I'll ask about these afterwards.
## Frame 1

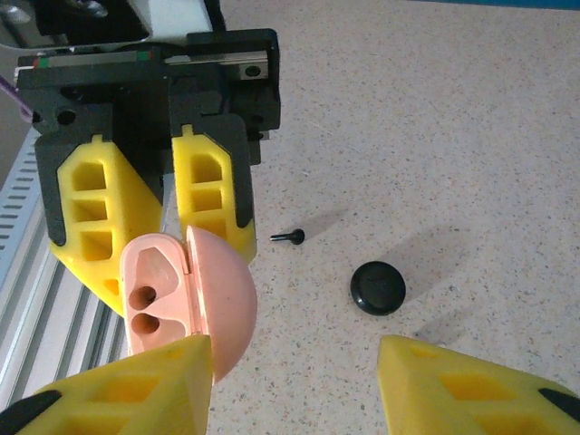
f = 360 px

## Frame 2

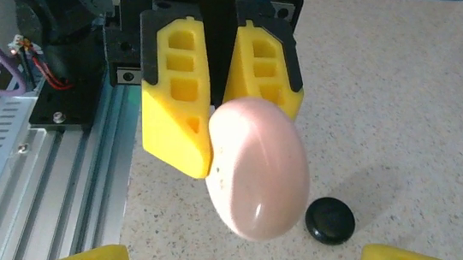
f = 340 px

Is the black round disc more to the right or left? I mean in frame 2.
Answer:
right
